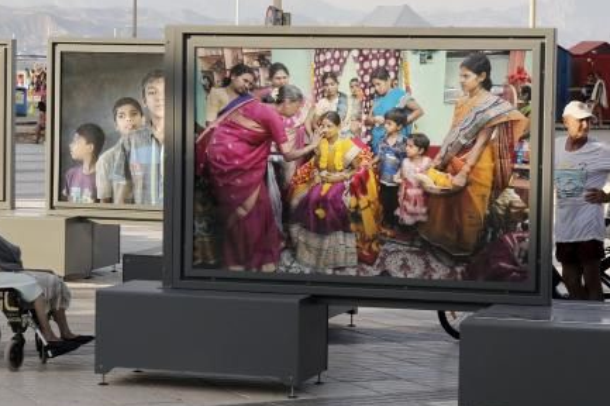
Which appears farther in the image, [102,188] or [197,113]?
[102,188]

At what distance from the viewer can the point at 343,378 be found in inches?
452

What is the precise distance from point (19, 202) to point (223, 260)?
1577cm

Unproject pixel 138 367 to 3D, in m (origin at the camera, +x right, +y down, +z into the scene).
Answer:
(-1.05, 1.04, 10.85)

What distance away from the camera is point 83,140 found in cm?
1660

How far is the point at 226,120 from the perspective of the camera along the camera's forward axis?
11.0m

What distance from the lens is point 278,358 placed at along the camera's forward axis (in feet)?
35.0

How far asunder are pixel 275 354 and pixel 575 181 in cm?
297

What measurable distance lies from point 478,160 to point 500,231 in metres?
0.47

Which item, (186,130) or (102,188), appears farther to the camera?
(102,188)

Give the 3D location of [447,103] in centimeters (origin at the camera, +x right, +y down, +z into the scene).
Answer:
(88, -62, 1065)

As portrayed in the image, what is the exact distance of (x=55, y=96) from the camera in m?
16.6

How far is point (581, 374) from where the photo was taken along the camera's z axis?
9.61m

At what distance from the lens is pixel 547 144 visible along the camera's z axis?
34.2 feet

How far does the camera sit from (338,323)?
1430 cm

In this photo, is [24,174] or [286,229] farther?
[24,174]

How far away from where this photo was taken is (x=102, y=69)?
54.2 feet

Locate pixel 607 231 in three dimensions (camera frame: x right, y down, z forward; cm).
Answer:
(261, 25, 1487)

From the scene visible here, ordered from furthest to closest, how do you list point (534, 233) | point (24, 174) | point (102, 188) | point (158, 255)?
point (24, 174), point (102, 188), point (158, 255), point (534, 233)

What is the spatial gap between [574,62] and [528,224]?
1572 cm

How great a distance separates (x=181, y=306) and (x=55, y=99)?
20.6 ft

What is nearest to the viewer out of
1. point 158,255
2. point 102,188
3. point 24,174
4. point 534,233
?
point 534,233

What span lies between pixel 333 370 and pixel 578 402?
2594 mm
